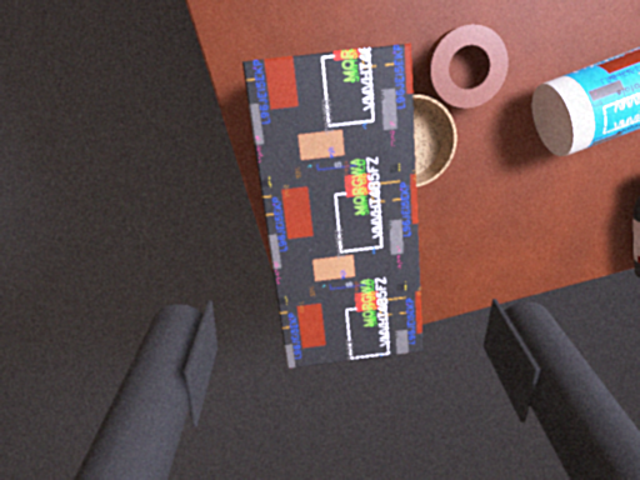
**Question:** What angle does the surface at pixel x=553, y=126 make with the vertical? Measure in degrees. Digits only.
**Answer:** 0

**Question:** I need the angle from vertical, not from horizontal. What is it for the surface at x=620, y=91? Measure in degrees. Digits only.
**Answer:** 71

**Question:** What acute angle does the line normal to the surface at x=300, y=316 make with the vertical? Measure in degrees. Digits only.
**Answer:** 0

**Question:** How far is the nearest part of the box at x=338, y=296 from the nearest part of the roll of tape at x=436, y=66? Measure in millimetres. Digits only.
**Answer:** 61

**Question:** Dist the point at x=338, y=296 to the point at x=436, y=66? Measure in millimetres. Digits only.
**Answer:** 229

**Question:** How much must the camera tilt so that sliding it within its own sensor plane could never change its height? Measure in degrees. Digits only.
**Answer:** 19

